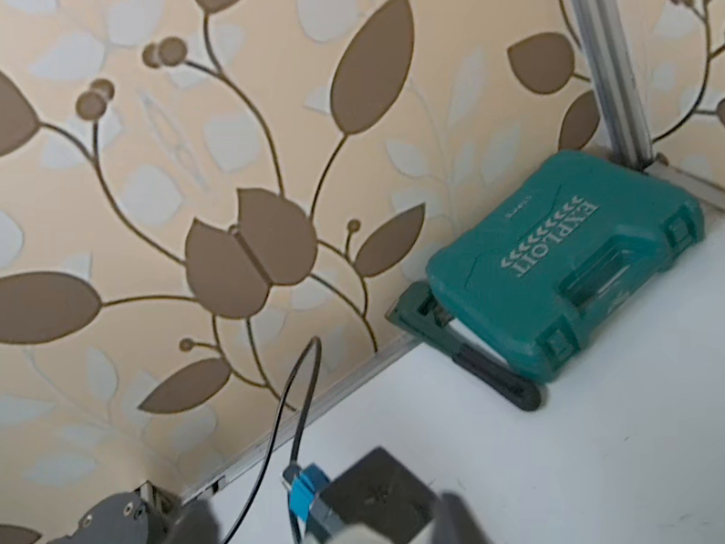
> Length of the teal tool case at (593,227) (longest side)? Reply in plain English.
Along its longest axis, the teal tool case at (593,227) measures 24.3cm.
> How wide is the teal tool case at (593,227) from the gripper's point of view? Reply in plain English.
Width-wise, the teal tool case at (593,227) comes in at 17.4cm.
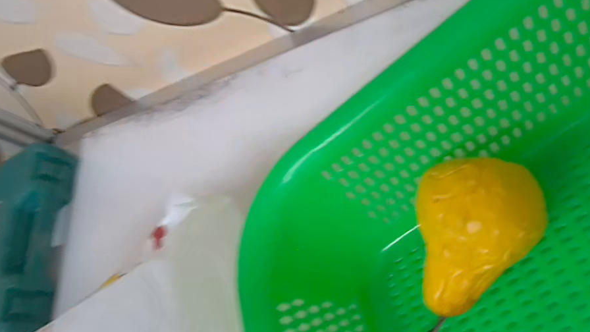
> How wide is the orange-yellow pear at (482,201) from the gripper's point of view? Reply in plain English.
Width-wise, the orange-yellow pear at (482,201) comes in at 6.0cm.
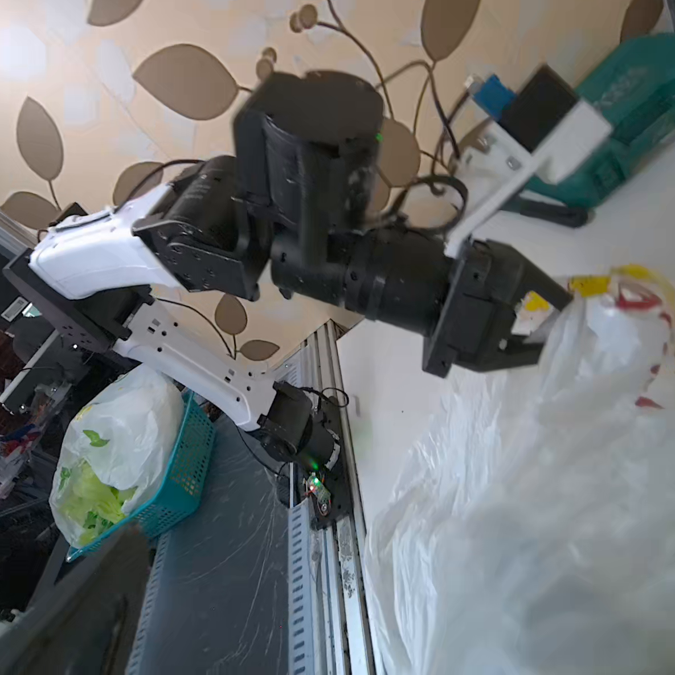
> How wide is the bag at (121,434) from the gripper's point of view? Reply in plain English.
Width-wise, the bag at (121,434) comes in at 21.6cm.
